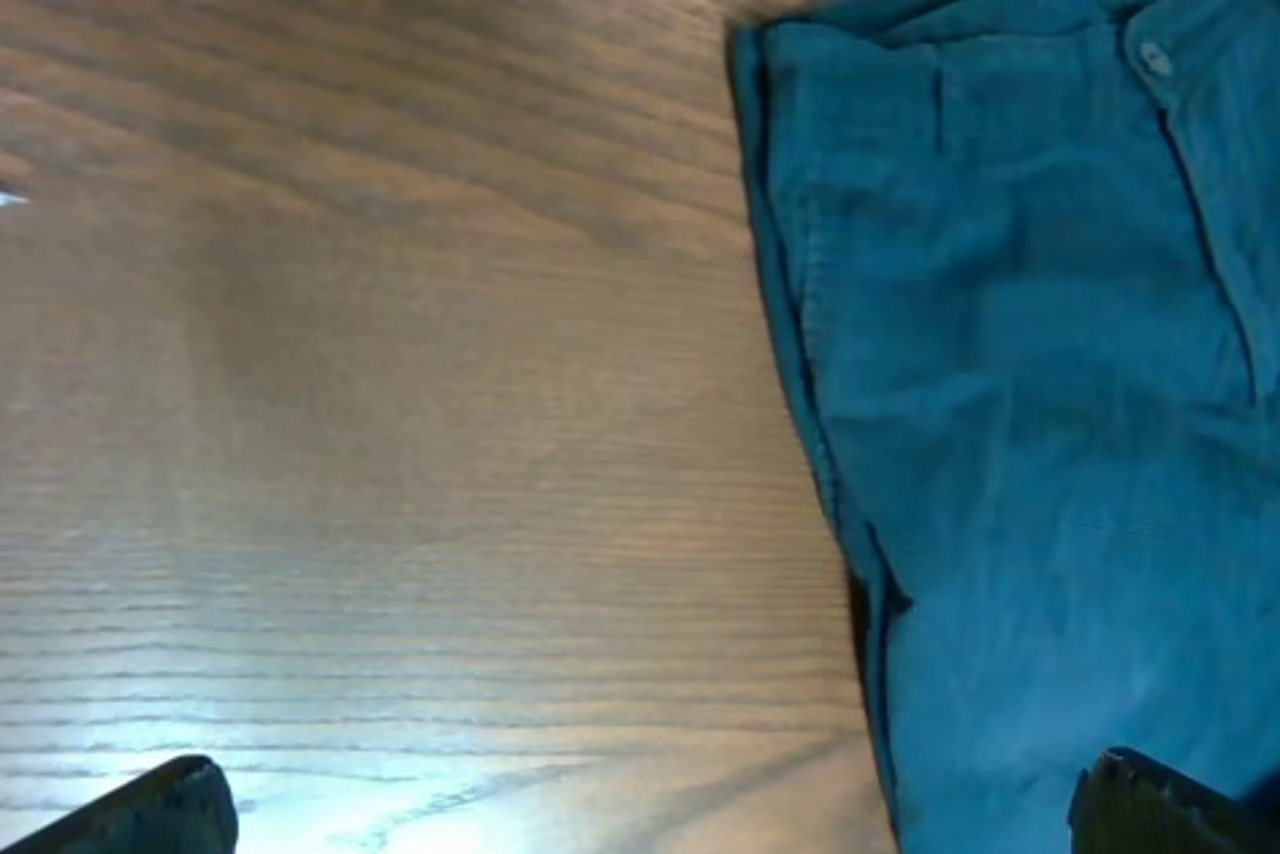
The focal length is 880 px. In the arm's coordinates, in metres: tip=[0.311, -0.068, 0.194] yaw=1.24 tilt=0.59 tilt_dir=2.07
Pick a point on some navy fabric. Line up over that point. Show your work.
Navy fabric: pixel (1132, 218)
Where the gripper would land: (388, 572)
Error right in the image: about 0.297 m
Error up in the image: about 0.141 m
Image right, in the arm's axes = (cos(yaw), sin(yaw)) = (cos(1.24), sin(1.24)) = (0.325, 0.946)
Image up, in the arm's axes = (-sin(yaw), cos(yaw)) = (-0.946, 0.325)
Move = error right * image right + error up * image up = 0.297 * (0.325, 0.946) + 0.141 * (-0.946, 0.325) = (-0.037, 0.327) m
Target = tip + move = (0.311, -0.068) + (-0.037, 0.327) = (0.274, 0.259) m
Length of the move = sqrt((-0.037)^2 + 0.327^2) = 0.329 m
Lined up before the move (within 0.02 m)? 0.329 >= 0.02, so no
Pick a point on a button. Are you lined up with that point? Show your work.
Button: pixel (1151, 52)
Where the gripper would land: (388, 572)
Error right in the image: about 0.305 m
Error up in the image: about 0.211 m
Image right, in the arm's axes = (cos(yaw), sin(yaw)) = (cos(1.24), sin(1.24)) = (0.325, 0.946)
Image up, in the arm's axes = (-sin(yaw), cos(yaw)) = (-0.946, 0.325)
Move = error right * image right + error up * image up = 0.305 * (0.325, 0.946) + 0.211 * (-0.946, 0.325) = (-0.100, 0.357) m
Target = tip + move = (0.311, -0.068) + (-0.100, 0.357) = (0.211, 0.289) m
Length of the move = sqrt((-0.100)^2 + 0.357^2) = 0.371 m
Lined up (within 0.02 m)? 0.371 >= 0.02, so no
